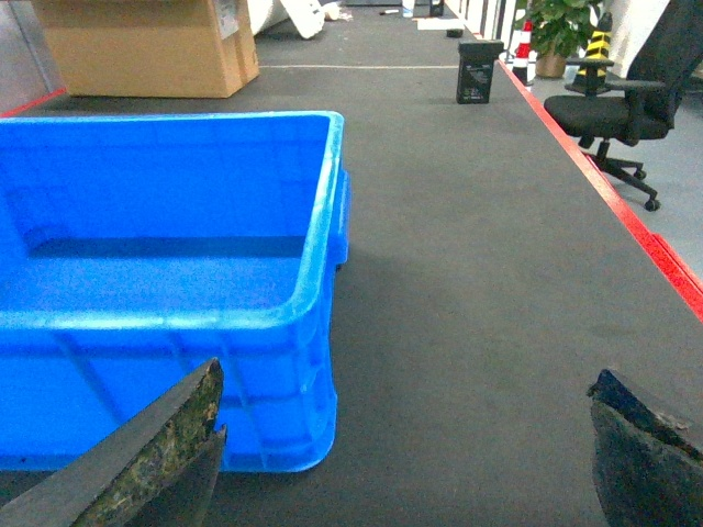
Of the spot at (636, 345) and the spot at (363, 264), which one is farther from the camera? The spot at (363, 264) is further away.
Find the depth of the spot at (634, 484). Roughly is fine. Its depth is about 8 centimetres.
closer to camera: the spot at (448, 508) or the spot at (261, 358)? It looks like the spot at (261, 358) is nearer.
